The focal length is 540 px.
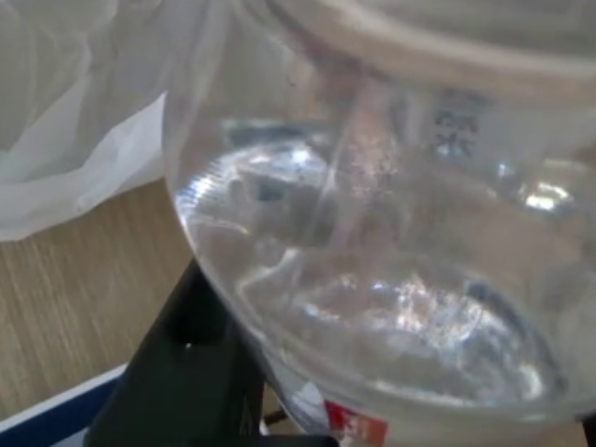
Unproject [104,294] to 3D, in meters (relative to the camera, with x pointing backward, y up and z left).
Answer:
(-0.294, -0.037, 0.100)

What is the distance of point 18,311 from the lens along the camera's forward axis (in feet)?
0.891

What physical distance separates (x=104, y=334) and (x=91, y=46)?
0.176m

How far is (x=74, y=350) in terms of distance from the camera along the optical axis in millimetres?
275

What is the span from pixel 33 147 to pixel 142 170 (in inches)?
2.74

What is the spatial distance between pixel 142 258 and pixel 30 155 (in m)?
0.078

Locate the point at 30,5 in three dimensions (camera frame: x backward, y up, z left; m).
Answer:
(-0.337, 0.131, 0.160)

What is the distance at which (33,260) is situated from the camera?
28.4cm

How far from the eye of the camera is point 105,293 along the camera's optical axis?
0.295 meters

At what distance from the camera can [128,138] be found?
0.871 ft

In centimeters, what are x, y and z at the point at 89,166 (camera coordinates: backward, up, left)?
(-25.9, 2.6, 9.5)

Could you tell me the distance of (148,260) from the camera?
31.5cm

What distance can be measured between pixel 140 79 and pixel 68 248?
0.115 m

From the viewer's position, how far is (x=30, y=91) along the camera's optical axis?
30.5 cm

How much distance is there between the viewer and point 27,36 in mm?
324

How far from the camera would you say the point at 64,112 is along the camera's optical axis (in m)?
0.306

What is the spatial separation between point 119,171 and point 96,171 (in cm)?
1.0
